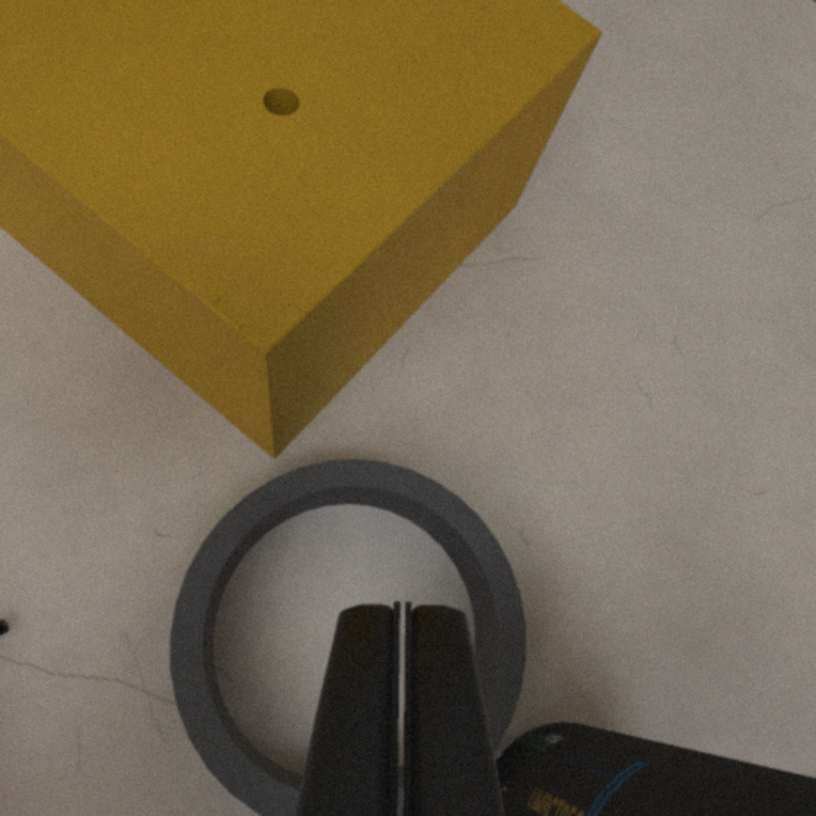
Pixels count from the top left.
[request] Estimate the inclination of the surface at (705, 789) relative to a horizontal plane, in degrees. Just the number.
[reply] 90
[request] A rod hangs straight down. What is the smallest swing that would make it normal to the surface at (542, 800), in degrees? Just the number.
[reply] 90
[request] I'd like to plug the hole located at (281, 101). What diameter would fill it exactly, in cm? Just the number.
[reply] 0.9
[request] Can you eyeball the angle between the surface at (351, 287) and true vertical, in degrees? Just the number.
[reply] 0
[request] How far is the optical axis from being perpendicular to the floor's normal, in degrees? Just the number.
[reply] 67
